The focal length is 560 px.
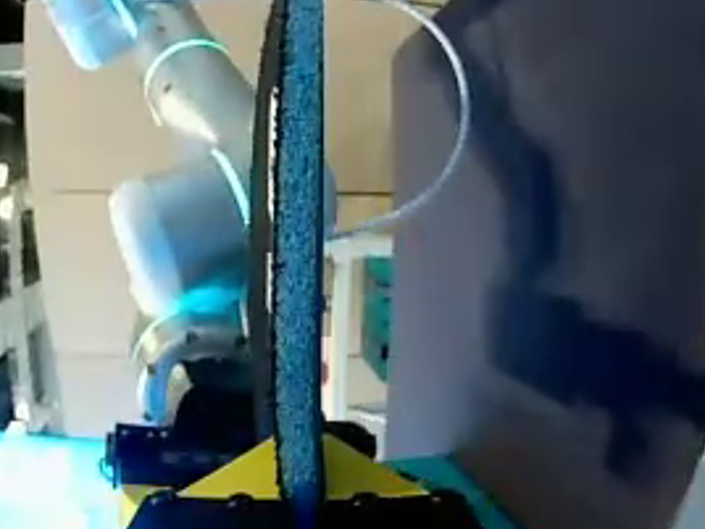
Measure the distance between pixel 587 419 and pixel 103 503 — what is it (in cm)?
141.4

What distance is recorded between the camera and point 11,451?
1.368m

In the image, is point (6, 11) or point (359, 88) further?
point (6, 11)

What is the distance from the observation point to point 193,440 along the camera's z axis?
0.841ft

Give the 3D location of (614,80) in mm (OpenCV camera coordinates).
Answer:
(218, -146, 404)

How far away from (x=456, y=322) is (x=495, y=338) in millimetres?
117

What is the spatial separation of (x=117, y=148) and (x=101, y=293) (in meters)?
0.616

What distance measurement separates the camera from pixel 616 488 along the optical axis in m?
0.398

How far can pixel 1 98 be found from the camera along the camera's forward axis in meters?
6.378

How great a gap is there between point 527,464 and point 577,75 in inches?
15.37

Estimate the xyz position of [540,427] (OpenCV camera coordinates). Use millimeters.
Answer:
(191, 166, 524)

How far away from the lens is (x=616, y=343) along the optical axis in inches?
16.41

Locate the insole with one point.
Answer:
(295,185)

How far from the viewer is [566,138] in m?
0.480

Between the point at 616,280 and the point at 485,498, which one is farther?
the point at 485,498

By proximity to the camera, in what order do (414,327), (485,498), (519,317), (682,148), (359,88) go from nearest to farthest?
(682,148), (519,317), (485,498), (414,327), (359,88)

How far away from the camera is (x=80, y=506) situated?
135.2cm

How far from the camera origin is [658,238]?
0.367 m
